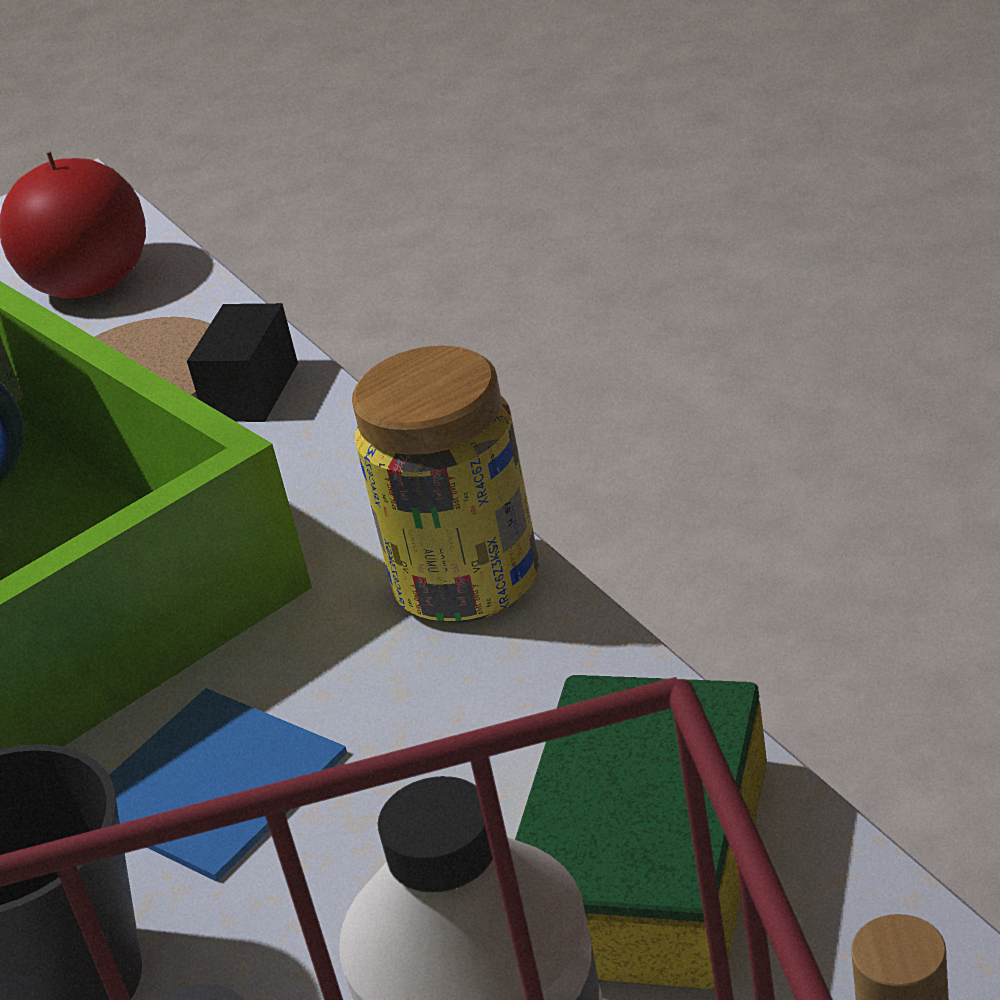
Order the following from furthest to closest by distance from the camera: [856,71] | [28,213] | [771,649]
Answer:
[856,71], [771,649], [28,213]

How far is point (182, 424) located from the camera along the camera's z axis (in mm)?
856

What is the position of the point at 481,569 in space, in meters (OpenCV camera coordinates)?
(-0.007, 0.028, 0.815)

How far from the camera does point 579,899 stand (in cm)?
57.0

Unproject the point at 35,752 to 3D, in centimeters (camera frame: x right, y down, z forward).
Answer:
(-15.7, 8.5, 69.6)

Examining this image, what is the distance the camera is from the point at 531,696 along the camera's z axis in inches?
31.23

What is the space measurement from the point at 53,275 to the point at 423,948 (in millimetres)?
620

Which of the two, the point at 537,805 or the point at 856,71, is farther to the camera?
the point at 856,71

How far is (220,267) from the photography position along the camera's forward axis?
3.660 feet

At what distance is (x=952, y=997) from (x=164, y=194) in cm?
238.7

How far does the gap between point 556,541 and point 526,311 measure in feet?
1.513

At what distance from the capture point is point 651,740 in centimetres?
70.6

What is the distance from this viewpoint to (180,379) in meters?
1.019

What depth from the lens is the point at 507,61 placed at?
3.052 metres

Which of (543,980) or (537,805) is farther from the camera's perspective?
(537,805)

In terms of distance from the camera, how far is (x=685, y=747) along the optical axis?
0.483m

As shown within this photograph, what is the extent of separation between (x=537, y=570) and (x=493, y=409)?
0.085 metres
